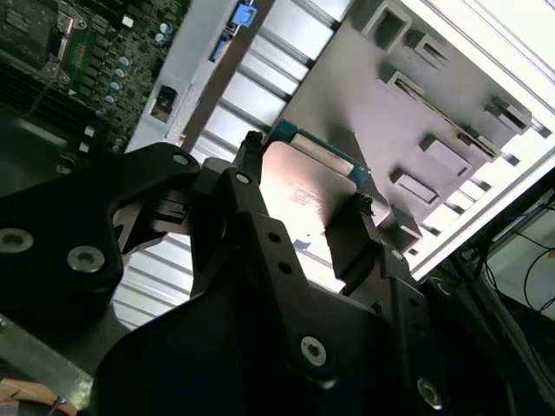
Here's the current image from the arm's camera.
[request] Judge whether the cpu seen at x=303, y=191 lies more than 30 centimetres away from the camera. True or false?
[reply] false
[request] Judge whether the surface at x=102, y=257 lies more than 20 centimetres away from the camera. True or false?
[reply] false
[request] Judge whether the surface at x=218, y=353 lies more than 9 centimetres away from the camera. True or false?
[reply] false
[request] Judge whether the surface at x=505, y=120 lies more than 60 centimetres away from the camera. True or false?
[reply] false
